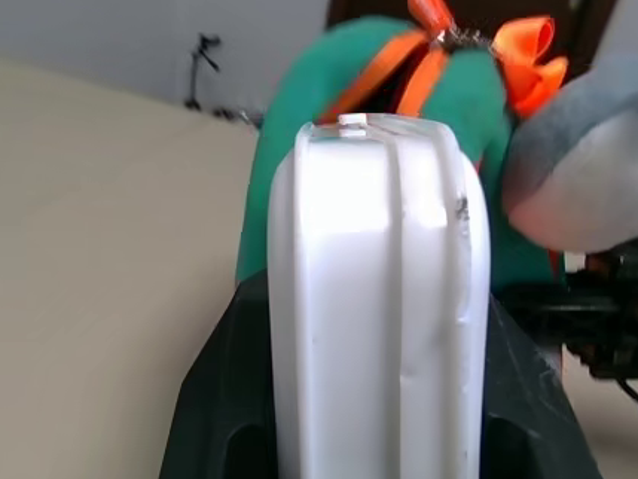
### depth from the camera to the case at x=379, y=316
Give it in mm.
Around 72 mm

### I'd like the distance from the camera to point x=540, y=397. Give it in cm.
Around 7.9 cm

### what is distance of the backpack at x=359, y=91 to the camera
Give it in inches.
Around 9.5 in

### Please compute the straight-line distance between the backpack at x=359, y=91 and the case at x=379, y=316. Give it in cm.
Around 18.4 cm

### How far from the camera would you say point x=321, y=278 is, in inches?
Around 2.8 in

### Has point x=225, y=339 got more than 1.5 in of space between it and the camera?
Yes

